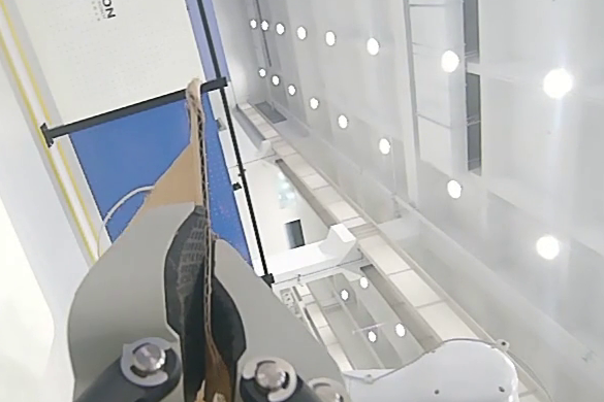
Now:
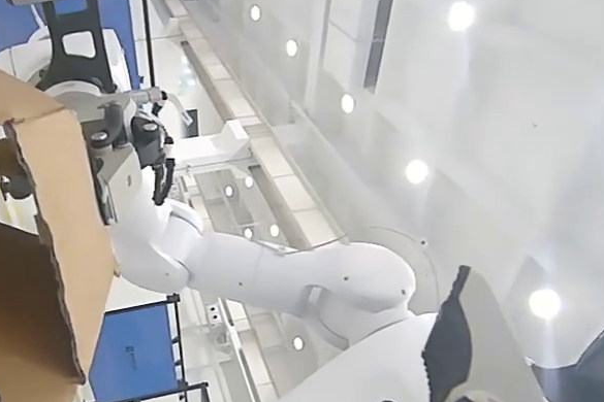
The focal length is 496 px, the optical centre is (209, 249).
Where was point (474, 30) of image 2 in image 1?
[576, 94]
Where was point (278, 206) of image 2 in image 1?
[399, 304]
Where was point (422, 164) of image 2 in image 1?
[553, 238]
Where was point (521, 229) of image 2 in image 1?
out of view
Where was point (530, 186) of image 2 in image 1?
out of view
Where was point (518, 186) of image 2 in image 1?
out of view
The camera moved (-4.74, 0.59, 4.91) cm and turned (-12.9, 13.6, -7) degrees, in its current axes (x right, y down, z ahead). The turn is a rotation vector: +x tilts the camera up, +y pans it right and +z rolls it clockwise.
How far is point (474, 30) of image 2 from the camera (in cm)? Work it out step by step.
In image 1: (576, 94)
Lens distortion: too large to triangulate
Depth by eye ≈ 455.1 cm
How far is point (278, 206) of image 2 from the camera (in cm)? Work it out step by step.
In image 1: (399, 304)
Lens distortion: small
Without the rotation = (399, 304) rotated by (12.9, -13.6, 7) degrees = (272, 206)
Disparity in x = 272 - 278 = -6 px, too small to triangulate
Depth by eye ≈ 708.7 cm
